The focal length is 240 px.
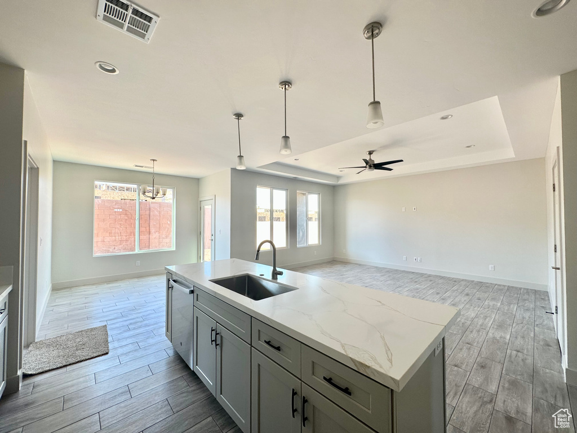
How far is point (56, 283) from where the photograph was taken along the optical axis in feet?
16.0

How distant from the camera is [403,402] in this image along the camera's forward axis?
89cm

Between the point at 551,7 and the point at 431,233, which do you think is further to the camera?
the point at 431,233

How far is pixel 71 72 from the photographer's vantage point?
2.02 m

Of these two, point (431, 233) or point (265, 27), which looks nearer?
point (265, 27)

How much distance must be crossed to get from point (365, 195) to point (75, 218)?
738cm

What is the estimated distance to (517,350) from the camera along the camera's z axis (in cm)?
257

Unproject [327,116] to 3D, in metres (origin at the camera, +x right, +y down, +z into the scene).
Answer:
(0.47, -1.18, 2.86)

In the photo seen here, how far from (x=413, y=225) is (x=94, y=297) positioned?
728 centimetres

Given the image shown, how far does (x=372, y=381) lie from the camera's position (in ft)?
2.81

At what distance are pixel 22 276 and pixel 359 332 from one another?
274 centimetres

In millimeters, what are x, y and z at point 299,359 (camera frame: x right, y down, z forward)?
(50, 655, 1104)

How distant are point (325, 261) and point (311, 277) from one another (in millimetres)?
6081

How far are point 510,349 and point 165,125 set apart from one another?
4777mm

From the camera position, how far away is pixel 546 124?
2.98 meters

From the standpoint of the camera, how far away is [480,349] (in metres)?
2.59

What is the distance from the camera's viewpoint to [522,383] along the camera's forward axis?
2053 mm

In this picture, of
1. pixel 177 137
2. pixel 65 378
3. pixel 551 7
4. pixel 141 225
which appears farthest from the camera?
pixel 141 225

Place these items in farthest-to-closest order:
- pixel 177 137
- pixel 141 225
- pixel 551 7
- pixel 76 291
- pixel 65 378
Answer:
pixel 141 225, pixel 76 291, pixel 177 137, pixel 65 378, pixel 551 7

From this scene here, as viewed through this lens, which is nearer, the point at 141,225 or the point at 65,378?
the point at 65,378

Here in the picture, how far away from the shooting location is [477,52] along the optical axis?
173cm

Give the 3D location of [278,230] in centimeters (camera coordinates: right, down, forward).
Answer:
(-30, 39, 685)

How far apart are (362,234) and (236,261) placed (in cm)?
551
